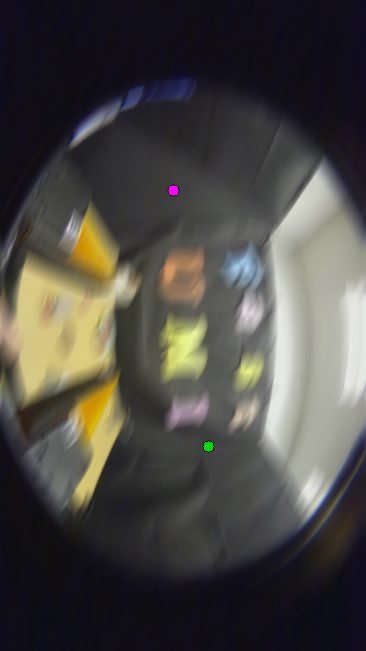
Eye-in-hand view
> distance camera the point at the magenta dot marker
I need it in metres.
~0.742 m
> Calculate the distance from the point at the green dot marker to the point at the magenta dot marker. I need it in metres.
~1.874 m
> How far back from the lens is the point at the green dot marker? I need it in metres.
~1.114 m
